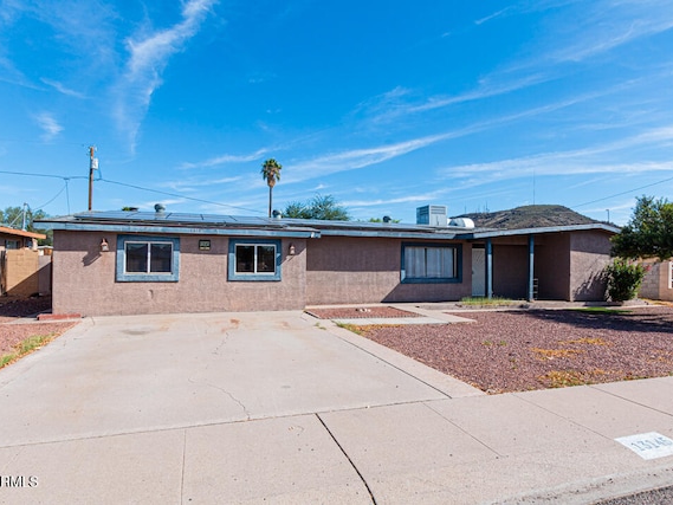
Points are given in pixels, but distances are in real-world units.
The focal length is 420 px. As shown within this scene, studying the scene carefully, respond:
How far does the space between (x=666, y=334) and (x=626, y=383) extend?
5.98 metres

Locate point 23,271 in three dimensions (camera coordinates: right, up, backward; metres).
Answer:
(-13.10, -0.79, -17.53)

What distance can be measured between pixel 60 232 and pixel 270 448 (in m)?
10.5

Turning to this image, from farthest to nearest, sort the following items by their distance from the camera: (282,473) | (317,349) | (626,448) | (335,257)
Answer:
1. (335,257)
2. (317,349)
3. (626,448)
4. (282,473)

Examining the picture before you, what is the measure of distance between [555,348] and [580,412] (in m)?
3.83

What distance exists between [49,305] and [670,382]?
16.4 metres

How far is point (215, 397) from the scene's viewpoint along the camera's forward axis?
16.3ft

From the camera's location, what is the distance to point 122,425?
4100 mm

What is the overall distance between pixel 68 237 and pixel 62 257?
1.86ft

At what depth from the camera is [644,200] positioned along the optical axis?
540 inches

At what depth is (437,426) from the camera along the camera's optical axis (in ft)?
14.0

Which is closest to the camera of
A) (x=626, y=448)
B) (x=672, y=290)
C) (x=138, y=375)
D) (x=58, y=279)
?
(x=626, y=448)

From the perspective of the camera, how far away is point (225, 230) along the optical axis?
1257 centimetres

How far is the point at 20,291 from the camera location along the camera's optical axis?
1762cm

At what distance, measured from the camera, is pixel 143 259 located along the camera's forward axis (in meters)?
12.2

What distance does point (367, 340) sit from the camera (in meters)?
8.89

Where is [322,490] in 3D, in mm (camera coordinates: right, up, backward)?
(-103, -1712, -3055)

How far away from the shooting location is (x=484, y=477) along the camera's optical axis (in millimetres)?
3311

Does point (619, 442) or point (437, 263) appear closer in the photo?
point (619, 442)

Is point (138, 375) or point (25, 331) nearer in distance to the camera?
point (138, 375)

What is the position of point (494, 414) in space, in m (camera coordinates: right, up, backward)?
(1.71, -1.75, -4.60)

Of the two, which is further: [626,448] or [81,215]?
[81,215]

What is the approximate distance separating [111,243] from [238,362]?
7.23 m
